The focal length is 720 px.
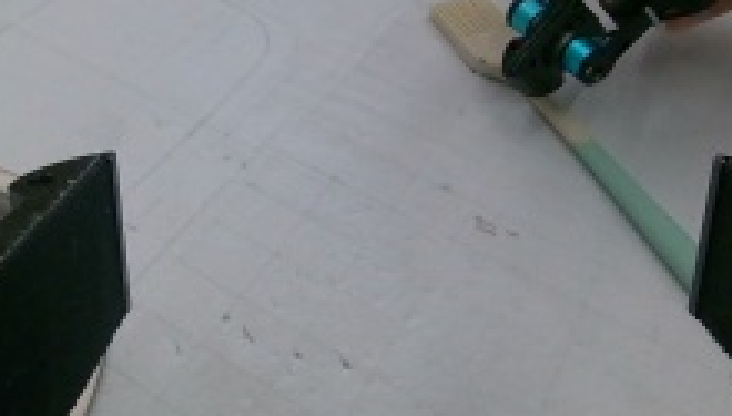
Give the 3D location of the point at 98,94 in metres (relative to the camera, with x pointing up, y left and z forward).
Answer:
(0.044, 0.104, 0.274)

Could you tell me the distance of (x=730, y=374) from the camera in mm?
231

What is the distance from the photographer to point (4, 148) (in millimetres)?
251

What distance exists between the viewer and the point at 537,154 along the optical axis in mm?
283

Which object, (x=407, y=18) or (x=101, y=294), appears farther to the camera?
(x=407, y=18)

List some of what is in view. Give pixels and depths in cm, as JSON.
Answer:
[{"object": "handle", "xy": [613, 174], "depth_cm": 28.0}]

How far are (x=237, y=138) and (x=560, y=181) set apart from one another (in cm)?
12.3

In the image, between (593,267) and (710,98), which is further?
(710,98)

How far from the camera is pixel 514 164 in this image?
27.8 centimetres

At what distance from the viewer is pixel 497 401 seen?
215 millimetres

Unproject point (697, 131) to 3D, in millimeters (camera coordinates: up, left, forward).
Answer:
(32, -138, 304)

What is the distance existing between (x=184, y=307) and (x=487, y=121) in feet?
0.465

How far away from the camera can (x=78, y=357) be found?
0.085 metres

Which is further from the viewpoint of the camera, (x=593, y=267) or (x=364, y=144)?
(x=364, y=144)

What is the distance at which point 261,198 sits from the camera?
25.2cm

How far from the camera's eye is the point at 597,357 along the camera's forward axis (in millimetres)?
229

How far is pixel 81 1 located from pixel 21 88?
0.059m

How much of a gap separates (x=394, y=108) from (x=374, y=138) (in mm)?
19
